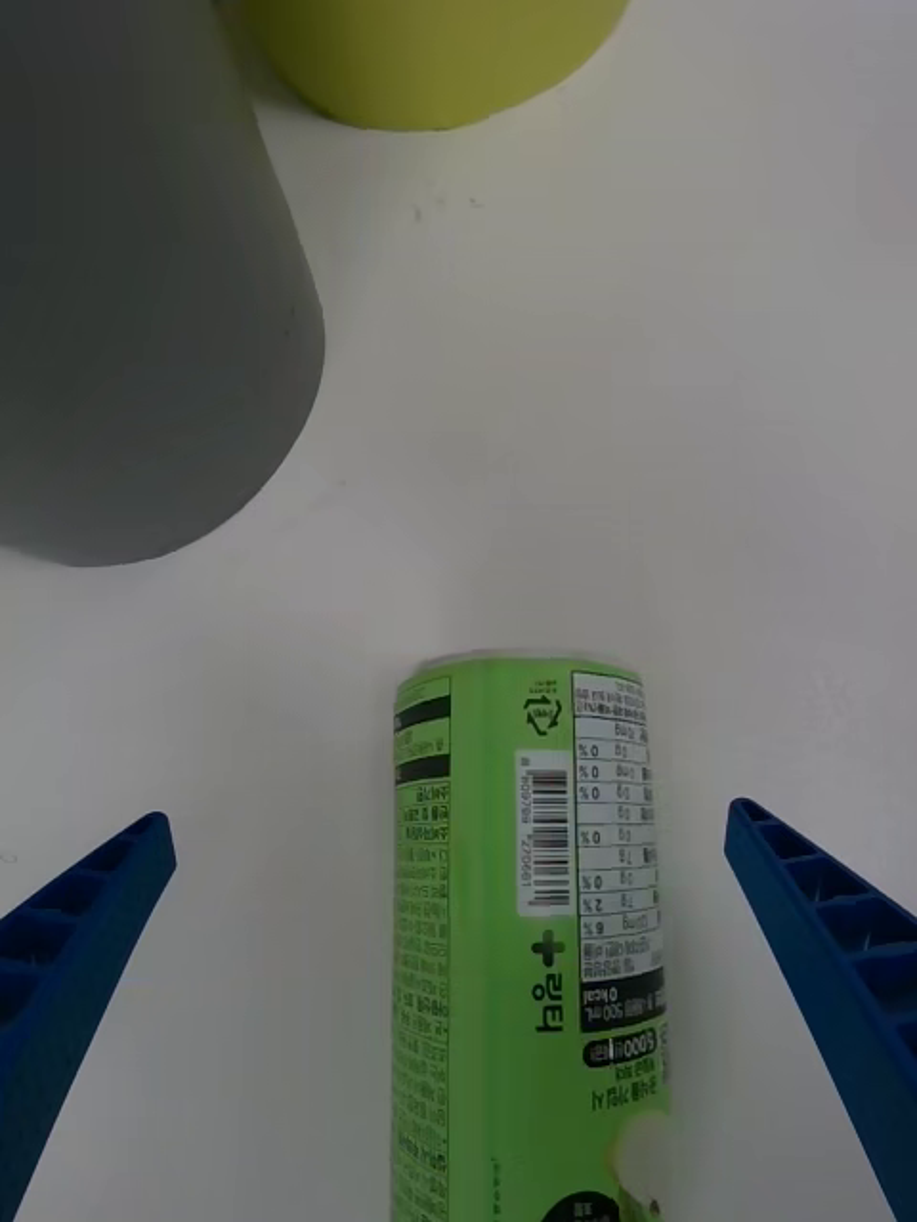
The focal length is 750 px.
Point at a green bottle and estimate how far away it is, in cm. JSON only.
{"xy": [526, 917], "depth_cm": 15.3}
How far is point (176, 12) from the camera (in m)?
0.153
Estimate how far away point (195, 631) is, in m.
0.253
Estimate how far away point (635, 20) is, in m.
0.286
